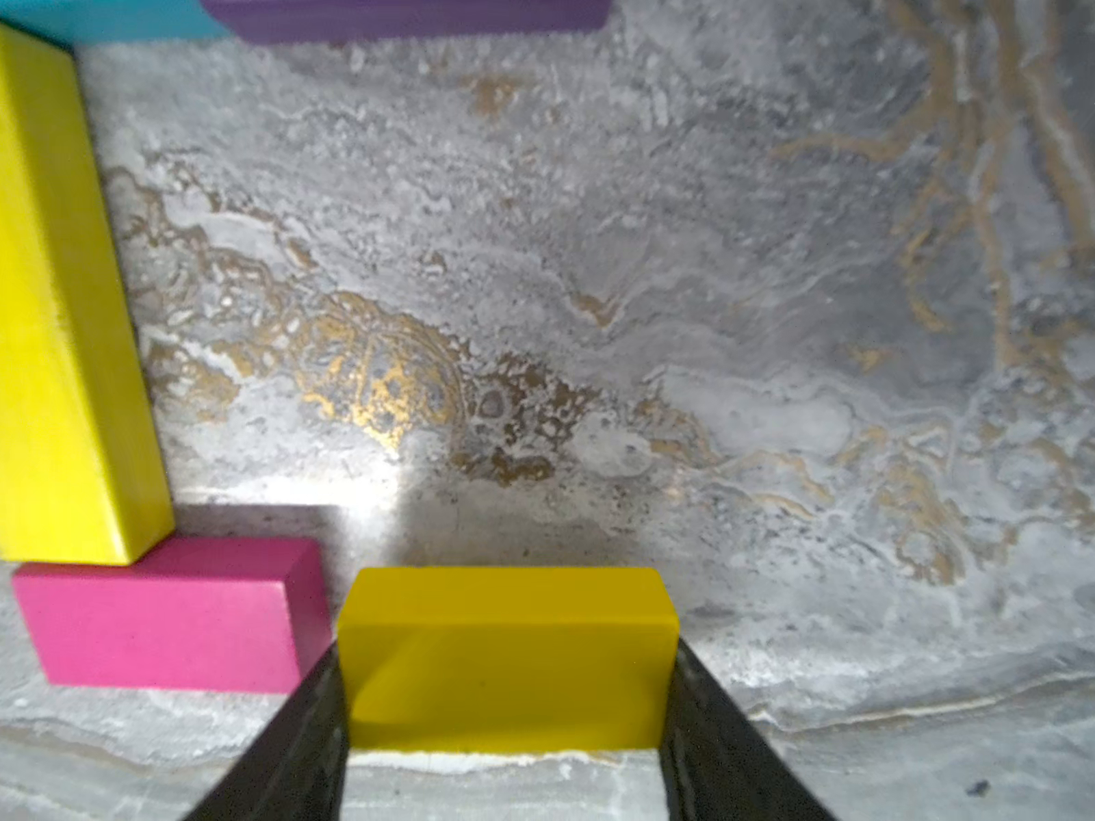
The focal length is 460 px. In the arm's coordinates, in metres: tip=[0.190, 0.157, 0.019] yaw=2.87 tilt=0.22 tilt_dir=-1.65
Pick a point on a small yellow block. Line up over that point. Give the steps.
Small yellow block: at (506, 655)
Going straight down, the gripper lands at: (515, 664)
Error right in the picture ≈ -0.002 m
Error up in the picture ≈ 0.011 m
Picture right, in the arm's axes = (cos(yaw), sin(yaw)) = (cos(2.87), sin(2.87)) = (-0.963, 0.268)
Picture up, in the arm's axes = (-sin(yaw), cos(yaw)) = (-0.268, -0.963)
Move = error right × picture right + error up × picture up = -0.002 × (-0.963, 0.268) + 0.011 × (-0.268, -0.963) = (-0.001, -0.011) m
Goal = tip + move = (0.190, 0.157) + (-0.001, -0.011) = (0.189, 0.146) m
Length of the move = √((-0.001)² + (-0.011)²) = 0.011 m
Lined up before the move (within 0.02 m)? 0.011 < 0.02, so yes
